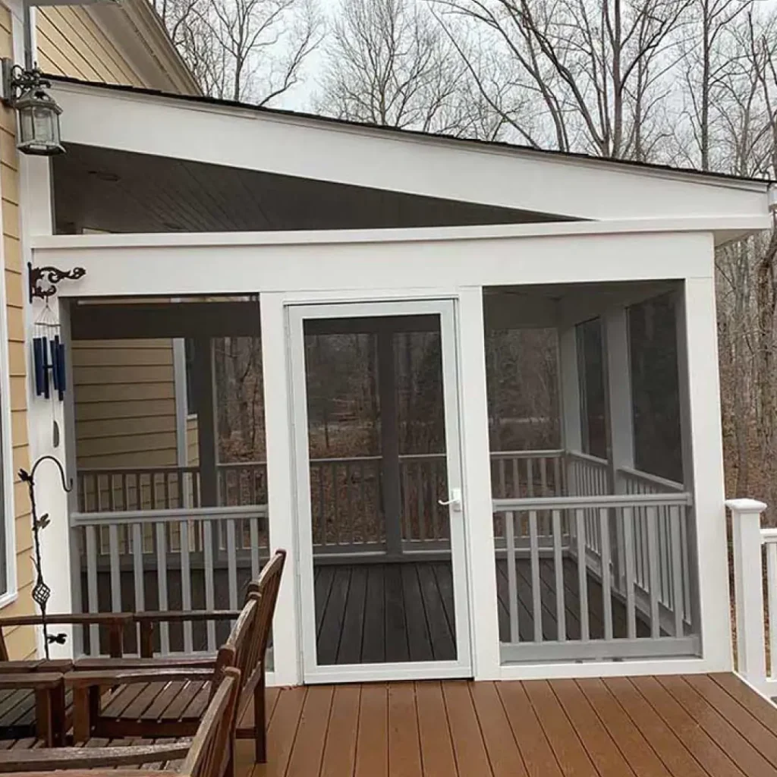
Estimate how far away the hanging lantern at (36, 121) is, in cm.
416.8
